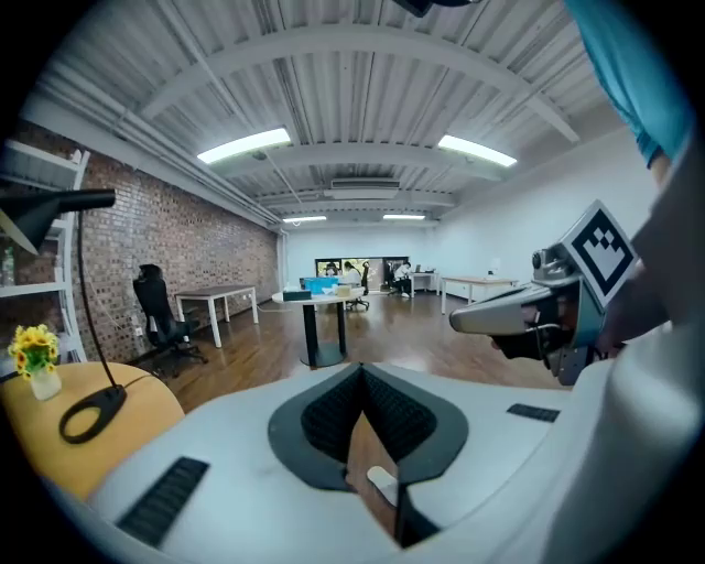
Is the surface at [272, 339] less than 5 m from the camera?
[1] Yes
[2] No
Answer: [1] Yes
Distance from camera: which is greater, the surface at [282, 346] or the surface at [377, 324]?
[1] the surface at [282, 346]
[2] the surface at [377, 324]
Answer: [2] the surface at [377, 324]
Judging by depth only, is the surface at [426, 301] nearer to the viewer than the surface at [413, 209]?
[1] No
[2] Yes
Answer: [2] Yes
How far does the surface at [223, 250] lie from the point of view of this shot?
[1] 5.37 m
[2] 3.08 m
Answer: [2] 3.08 m
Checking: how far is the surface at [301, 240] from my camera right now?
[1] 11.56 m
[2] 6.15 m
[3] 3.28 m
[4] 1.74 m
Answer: [2] 6.15 m
